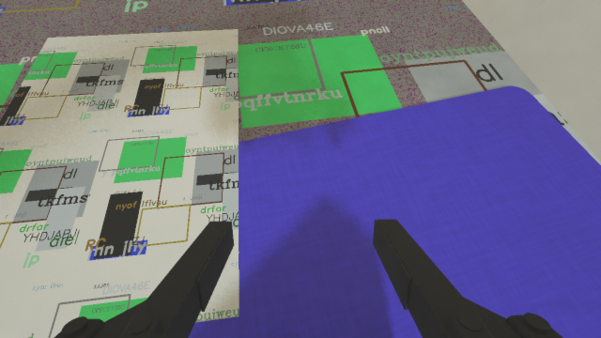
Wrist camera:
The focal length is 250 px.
| depth of the spot at pixel (374, 257) | 0.177 m. |
| farther from lens, the spot at pixel (210, 148) or the spot at pixel (194, 15) | The spot at pixel (194, 15). |
| camera-to-spot at pixel (246, 245) distance | 0.179 m. |
| the spot at pixel (324, 234)/the spot at pixel (487, 51) closer to camera | The spot at pixel (324, 234). |
| viewer distance to the spot at pixel (436, 3) | 0.344 m. |
| real distance the spot at pixel (487, 51) to the spot at pixel (210, 148) | 0.332 m. |
